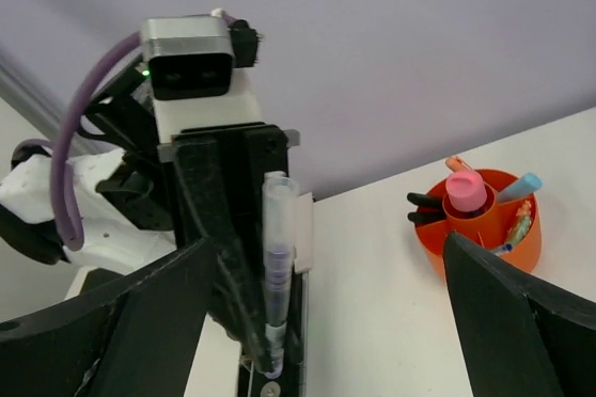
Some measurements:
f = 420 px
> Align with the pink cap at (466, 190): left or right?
right
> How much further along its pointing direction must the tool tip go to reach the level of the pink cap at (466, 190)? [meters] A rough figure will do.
0.22
